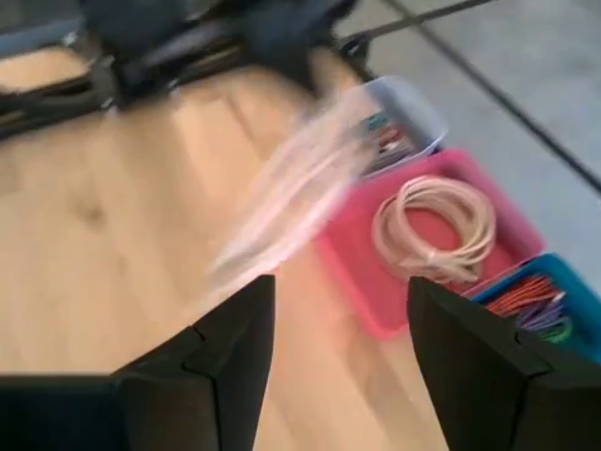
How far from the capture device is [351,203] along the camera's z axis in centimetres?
59.1

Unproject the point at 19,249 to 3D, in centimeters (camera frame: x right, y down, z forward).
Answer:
(-37.1, 3.2, 53.8)

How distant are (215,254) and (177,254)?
2.02 inches

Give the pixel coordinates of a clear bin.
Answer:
[395, 123]

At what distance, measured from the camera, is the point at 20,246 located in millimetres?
540

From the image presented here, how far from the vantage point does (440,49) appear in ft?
7.117

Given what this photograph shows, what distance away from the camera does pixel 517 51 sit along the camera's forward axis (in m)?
2.200

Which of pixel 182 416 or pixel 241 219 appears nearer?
pixel 182 416

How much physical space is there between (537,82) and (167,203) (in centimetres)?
219.4

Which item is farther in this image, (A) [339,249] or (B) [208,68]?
(B) [208,68]

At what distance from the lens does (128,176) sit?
1.988ft

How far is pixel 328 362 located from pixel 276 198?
242 millimetres

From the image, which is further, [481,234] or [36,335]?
[481,234]

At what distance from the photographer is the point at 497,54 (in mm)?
2178

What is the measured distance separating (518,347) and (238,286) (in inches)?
18.83

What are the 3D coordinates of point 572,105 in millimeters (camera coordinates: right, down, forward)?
(1375, -603, 2002)

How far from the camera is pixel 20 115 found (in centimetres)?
63.2

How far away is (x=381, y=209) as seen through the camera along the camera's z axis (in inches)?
22.50
